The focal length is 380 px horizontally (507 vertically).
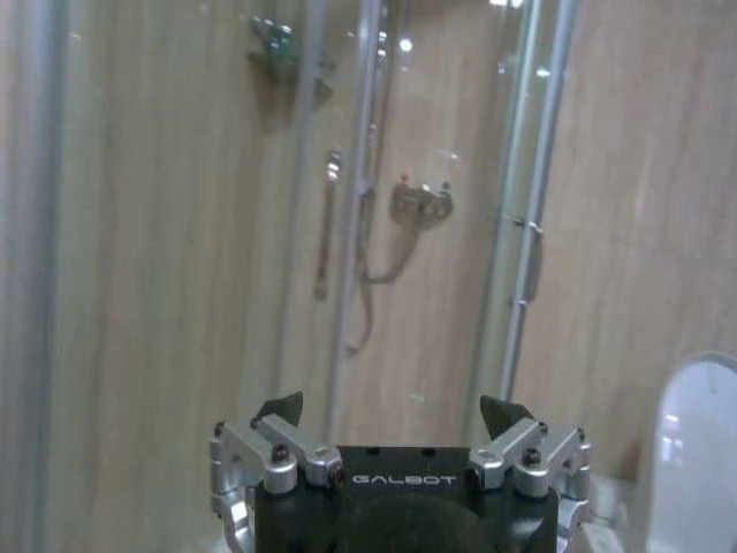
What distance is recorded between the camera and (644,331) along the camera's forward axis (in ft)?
4.333

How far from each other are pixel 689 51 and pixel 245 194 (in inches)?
59.01

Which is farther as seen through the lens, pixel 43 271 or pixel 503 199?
pixel 503 199

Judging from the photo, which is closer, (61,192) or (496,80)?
(61,192)

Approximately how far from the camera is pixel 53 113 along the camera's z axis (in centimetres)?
53.0

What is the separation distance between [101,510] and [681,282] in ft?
5.677

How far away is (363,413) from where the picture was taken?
1.384m

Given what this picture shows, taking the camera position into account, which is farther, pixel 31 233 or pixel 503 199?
pixel 503 199

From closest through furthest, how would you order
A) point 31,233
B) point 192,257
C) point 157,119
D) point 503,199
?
point 31,233
point 157,119
point 192,257
point 503,199

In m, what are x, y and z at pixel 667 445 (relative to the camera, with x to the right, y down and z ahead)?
(0.820, 0.352, 1.062)

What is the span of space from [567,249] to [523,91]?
43.5cm

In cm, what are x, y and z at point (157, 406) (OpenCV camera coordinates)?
(-52.7, 22.7, 89.2)

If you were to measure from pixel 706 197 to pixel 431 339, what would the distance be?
0.999 m

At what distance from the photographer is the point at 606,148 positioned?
1290mm

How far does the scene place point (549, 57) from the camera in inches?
35.09

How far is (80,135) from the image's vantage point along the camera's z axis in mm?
584

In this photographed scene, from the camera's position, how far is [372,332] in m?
1.364

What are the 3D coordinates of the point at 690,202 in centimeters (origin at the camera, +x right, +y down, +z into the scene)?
(107.0, -19.8, 128.6)

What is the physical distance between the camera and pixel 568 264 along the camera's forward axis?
4.336 ft

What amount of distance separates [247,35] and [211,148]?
30.1cm

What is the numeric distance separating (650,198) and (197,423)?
61.89 inches

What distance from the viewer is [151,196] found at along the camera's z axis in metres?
0.758

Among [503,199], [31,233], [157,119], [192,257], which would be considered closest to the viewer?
[31,233]
